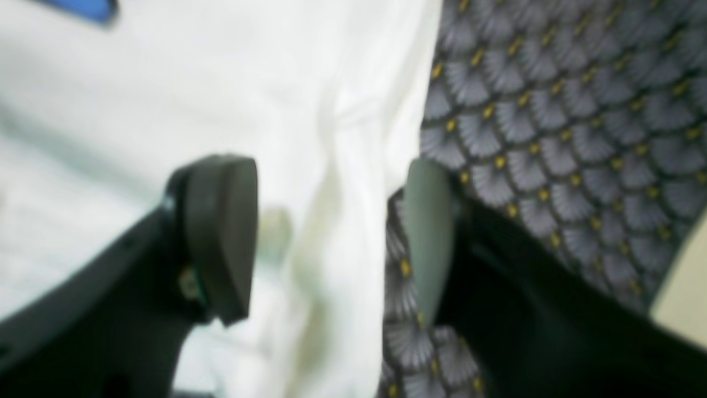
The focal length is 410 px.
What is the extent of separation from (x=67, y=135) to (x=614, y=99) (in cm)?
29.2

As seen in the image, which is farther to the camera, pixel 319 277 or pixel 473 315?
pixel 319 277

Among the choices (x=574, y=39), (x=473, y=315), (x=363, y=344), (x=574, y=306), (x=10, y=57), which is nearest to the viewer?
(x=574, y=306)

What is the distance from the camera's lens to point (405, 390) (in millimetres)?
211

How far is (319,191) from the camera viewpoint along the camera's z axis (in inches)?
7.11

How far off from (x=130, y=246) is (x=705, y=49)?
13.65 inches

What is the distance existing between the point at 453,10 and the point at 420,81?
1.65 inches

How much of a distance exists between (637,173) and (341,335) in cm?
21.9

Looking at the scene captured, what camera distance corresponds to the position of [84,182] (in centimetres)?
14.9

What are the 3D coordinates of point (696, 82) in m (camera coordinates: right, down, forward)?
(0.216, -0.073, 0.271)

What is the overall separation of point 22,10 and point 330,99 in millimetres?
117

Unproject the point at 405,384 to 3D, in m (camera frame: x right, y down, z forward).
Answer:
(0.026, 0.096, 0.211)

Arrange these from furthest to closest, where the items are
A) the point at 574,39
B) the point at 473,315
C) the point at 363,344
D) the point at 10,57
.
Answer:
the point at 574,39, the point at 363,344, the point at 10,57, the point at 473,315

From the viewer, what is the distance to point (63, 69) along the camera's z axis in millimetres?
144

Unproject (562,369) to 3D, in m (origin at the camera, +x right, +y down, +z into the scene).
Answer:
(0.031, 0.025, 0.062)

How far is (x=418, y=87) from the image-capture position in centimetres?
20.6

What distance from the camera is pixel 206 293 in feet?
0.28

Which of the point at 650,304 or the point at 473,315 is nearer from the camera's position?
the point at 473,315

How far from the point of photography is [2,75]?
0.447 feet

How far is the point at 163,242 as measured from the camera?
7.9 centimetres

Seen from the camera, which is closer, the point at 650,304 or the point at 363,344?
the point at 363,344

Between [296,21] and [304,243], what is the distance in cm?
9.6

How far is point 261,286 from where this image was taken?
0.17m
